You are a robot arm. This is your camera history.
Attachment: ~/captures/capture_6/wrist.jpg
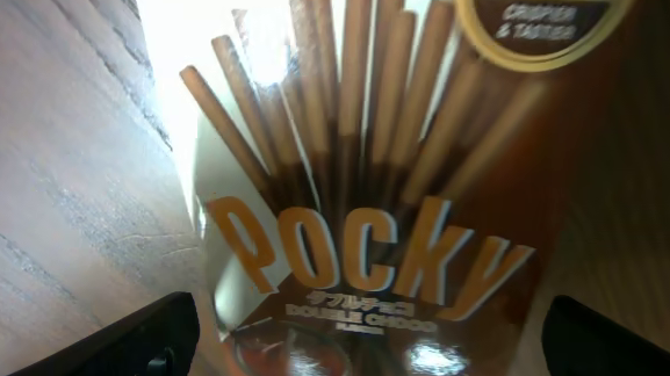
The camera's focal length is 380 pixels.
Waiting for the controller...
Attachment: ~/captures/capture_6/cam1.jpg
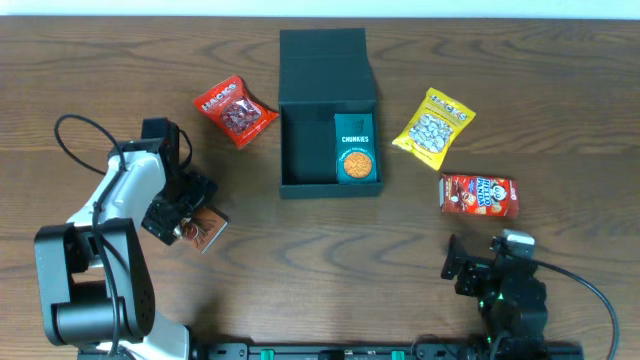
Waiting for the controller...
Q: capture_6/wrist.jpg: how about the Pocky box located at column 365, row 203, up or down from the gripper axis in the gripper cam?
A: up
